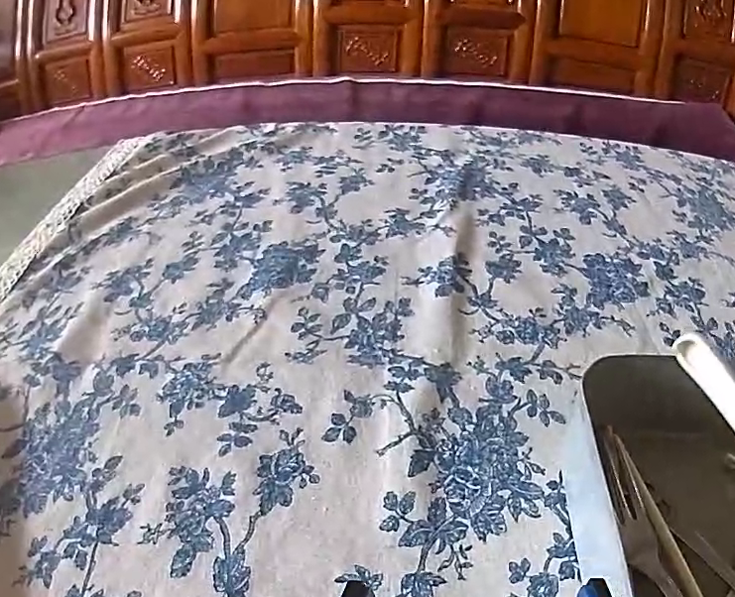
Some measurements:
<question>how far away is the blue floral tablecloth seen at column 302, row 326 from the point at column 396, row 309</question>
<answer>0.059 m</answer>
<question>What distance separates the tray seen at column 594, row 485 from the camera?</question>
<answer>0.214 m</answer>
<question>Please compute the straight-line distance between the tray seen at column 594, row 485 and the point at column 685, row 211.</question>
<answer>0.383 m</answer>
<question>What's the range from the camera to the point at column 145, row 253?</question>
<answer>0.457 m</answer>
<question>From where this photo was taken, how far away is the blue floral tablecloth seen at column 302, row 326?</question>
<answer>0.371 m</answer>
<question>Depth reading at the point at column 348, row 211?</question>
<answer>0.488 m</answer>
<question>how far apart the point at column 525, row 343 and the point at column 226, row 556</question>
<answer>0.208 m</answer>
